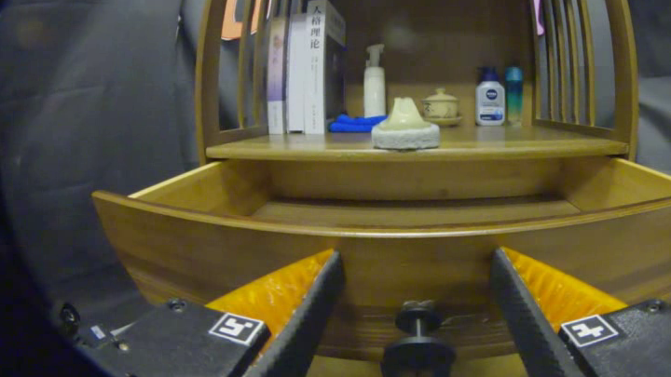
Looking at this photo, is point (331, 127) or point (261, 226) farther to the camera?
point (331, 127)

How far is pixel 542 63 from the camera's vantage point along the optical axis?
17.49 inches

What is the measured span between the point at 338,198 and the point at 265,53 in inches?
12.32

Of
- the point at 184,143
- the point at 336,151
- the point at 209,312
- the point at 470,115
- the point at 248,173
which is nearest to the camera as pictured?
the point at 209,312

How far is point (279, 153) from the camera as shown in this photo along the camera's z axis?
1.095 feet

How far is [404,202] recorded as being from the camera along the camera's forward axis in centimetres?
45.1

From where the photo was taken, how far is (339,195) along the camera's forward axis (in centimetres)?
48.0

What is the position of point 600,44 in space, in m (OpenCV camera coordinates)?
(0.812, -0.505, 0.555)

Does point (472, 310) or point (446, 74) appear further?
point (446, 74)

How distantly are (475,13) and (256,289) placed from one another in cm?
68.4

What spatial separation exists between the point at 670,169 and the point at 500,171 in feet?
2.359

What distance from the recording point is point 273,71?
487 mm

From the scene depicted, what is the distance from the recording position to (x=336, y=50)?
0.526m

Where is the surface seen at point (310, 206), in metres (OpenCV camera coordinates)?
(-0.039, 0.032, 0.464)

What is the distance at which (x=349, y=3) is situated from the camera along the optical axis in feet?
1.816

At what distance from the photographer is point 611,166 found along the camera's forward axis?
24.2 centimetres

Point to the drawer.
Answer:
[416, 245]

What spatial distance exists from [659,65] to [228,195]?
1171 mm
